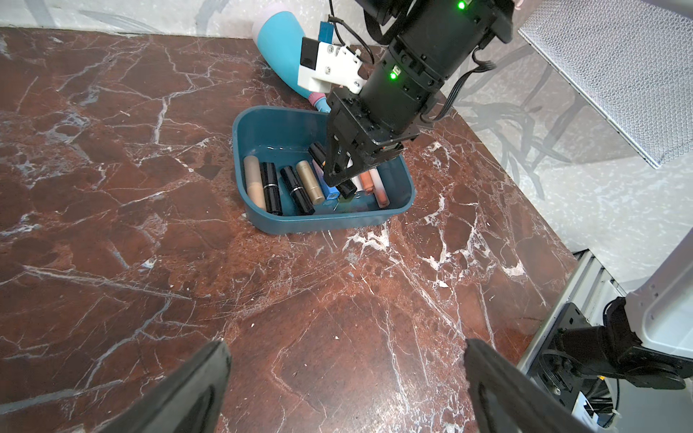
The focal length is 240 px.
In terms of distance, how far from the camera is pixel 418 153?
0.524 metres

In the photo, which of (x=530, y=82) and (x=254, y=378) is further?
(x=530, y=82)

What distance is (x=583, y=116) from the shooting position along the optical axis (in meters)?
0.541

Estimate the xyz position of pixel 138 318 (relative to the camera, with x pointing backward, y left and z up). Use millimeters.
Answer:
(-233, 198, -94)

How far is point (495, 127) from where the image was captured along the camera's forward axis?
685mm

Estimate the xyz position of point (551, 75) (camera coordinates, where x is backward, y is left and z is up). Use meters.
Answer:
(-0.563, -0.481, 0.303)

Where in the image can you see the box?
(323,221)

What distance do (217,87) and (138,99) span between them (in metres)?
0.110

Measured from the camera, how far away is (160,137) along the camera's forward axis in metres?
0.324

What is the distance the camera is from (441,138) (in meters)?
0.588

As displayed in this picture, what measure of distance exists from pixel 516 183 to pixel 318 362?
0.699 meters

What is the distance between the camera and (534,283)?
471 millimetres

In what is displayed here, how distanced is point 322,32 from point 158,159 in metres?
0.248

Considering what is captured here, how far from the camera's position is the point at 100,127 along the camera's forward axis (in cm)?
30.0

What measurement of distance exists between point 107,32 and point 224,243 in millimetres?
368

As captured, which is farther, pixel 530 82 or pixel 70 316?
pixel 530 82

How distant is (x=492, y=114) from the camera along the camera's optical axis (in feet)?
2.230
